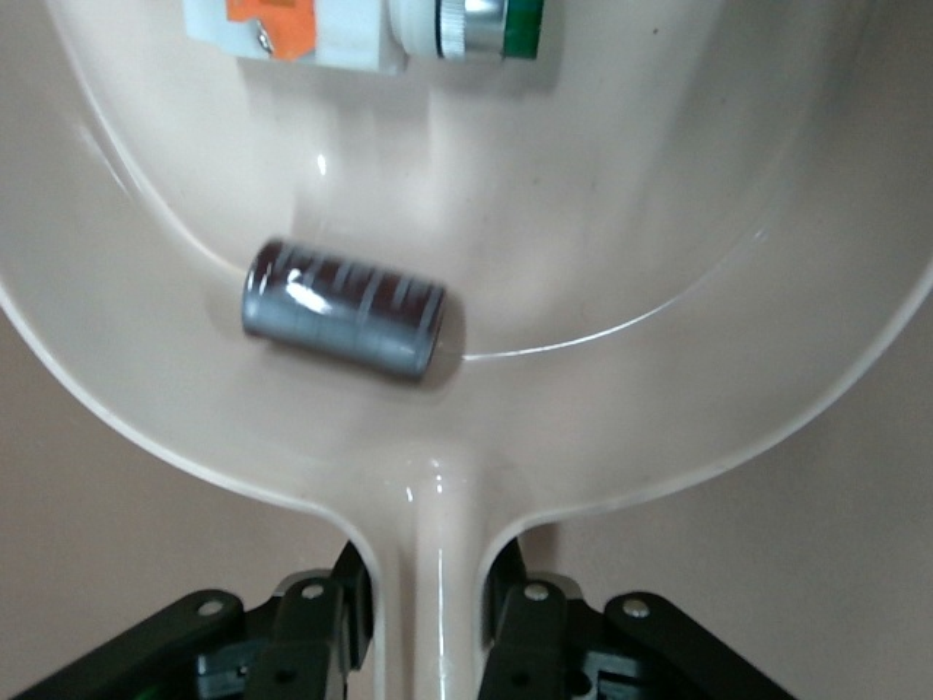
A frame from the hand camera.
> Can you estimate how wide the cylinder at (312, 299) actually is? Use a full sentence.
The span of the cylinder at (312, 299) from edge to edge is 26 millimeters.
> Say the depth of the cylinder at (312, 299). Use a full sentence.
Seen from the camera, the cylinder at (312, 299) lies at a depth of 154 millimeters.
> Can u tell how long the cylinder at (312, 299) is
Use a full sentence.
The actual length of the cylinder at (312, 299) is close to 53 millimeters.
